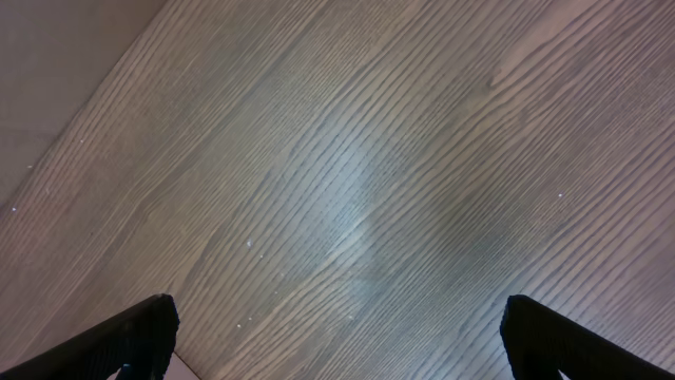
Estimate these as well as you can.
What's the depth to the surface at column 307, row 49, in millimeters? A rough figure will do. Just the number.

412

How far does the camera sit from the surface at column 44, row 164, in millimeters? A rough figure will do. Just the number.

469

What's the camera depth reading for the surface at column 105, row 93, in millimeters? A rough figure will do. Just the number.

454

Please report the distance between the lens and the surface at column 603, row 288. In millimeters, please. A rough figure will do. Just the number.

362

900 millimeters — is the surface at column 462, row 38 closer than that to the camera? Write 1 for yes and 0 for no.

1

The surface at column 488, row 50 is how far from the camera, in millimeters? A rough figure will do. Just the number.

380

How far is it from the surface at column 44, row 164 over to the surface at column 504, row 187, in millimeters? A rough figure will do. Just the number.

597

How far is the surface at column 504, row 187 from me, looking through this camera, in millimeters? A rough figure will do. Just the number.

377

